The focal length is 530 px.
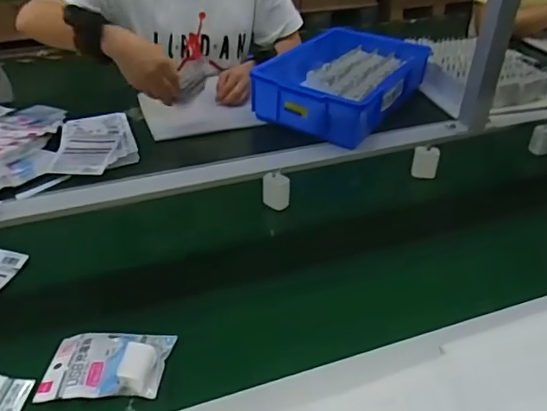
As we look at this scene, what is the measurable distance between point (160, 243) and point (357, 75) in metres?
0.527

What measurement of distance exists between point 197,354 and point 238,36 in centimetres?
73.4

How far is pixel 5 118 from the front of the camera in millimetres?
1028

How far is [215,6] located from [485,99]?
0.600m

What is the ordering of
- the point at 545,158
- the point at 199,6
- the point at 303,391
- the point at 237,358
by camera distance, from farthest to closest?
the point at 199,6, the point at 545,158, the point at 237,358, the point at 303,391

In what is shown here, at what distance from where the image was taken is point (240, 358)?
82.3 cm

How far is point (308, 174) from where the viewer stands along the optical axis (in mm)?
880

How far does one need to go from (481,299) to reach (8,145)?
3.088ft

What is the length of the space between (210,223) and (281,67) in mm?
388

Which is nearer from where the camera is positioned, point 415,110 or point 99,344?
point 99,344

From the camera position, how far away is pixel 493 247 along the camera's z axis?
1069 mm

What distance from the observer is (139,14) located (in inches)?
43.25

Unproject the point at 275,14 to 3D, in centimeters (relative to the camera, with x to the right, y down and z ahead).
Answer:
(0.5, -44.1, 121.5)

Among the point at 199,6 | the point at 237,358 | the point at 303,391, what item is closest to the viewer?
the point at 303,391

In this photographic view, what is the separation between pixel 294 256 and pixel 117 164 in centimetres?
34.0

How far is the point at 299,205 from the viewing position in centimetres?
88.7

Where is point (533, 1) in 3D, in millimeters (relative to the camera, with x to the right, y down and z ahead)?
(702, -550, 1419)

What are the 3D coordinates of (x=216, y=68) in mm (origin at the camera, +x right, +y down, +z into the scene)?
(-132, -318, 1224)

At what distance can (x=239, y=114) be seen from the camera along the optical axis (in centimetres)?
108.5

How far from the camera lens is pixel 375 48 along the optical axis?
3.914ft

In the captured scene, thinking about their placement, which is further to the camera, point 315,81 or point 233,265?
point 315,81

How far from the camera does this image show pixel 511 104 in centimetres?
111.7

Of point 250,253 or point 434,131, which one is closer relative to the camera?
point 250,253
